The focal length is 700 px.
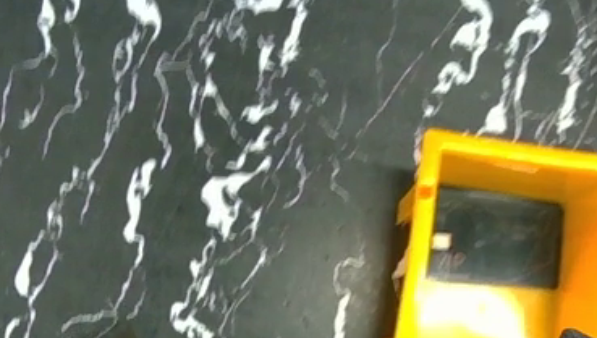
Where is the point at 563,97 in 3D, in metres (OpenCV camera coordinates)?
(0.180, -0.048, 0.469)

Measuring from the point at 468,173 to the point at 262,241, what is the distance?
0.443 ft

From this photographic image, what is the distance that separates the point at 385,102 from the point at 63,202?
217mm

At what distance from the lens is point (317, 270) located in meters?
0.442

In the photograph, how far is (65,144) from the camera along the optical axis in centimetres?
46.4

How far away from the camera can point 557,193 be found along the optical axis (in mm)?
426

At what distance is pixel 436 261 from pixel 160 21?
0.239 meters

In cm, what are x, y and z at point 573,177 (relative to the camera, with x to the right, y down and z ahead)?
(15.7, 0.5, 38.9)

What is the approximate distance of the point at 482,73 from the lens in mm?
473

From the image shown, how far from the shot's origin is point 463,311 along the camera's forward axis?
431 millimetres

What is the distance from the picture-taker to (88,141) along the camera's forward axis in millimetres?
464

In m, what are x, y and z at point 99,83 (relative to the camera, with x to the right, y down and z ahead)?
(-0.128, -0.054, 0.473)

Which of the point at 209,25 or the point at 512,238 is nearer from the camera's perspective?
the point at 512,238

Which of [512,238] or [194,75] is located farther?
[194,75]

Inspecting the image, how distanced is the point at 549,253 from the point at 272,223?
0.587ft

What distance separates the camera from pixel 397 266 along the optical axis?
0.442 m

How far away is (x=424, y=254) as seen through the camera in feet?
1.196

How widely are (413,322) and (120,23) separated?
278 millimetres

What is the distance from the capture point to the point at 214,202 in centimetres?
45.3
